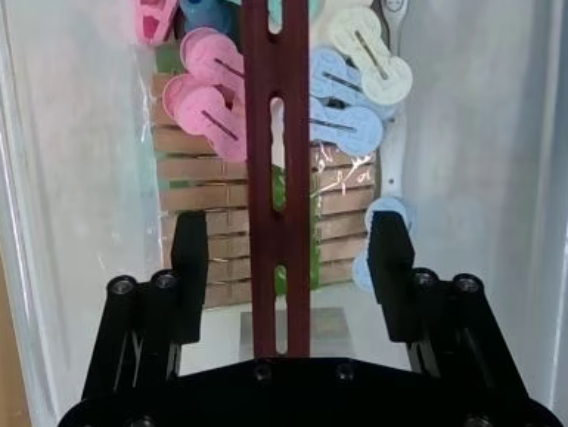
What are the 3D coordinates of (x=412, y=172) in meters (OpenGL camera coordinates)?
(0.073, 0.024, -0.334)

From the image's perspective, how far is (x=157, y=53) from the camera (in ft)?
1.002

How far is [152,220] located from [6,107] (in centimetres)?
14.7

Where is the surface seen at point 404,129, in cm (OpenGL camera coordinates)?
(6.7, 4.7, -32.7)

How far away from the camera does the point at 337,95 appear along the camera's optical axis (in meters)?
0.292

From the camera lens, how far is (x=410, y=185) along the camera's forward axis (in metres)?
0.336

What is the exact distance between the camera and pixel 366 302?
1.151 ft

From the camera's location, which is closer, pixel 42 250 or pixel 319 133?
pixel 42 250

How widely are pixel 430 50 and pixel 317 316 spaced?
6.35 inches

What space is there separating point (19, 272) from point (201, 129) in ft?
0.382

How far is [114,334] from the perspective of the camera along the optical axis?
0.470ft

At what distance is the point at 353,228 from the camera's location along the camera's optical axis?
1.119 feet

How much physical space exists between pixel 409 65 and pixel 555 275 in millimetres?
126

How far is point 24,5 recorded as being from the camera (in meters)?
0.194

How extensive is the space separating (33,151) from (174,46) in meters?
0.128

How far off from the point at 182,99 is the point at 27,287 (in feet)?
0.394

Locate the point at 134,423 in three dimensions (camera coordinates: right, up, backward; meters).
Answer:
(-0.029, -0.040, -0.113)

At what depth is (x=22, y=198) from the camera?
0.644 ft

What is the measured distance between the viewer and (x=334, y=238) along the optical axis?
341 millimetres
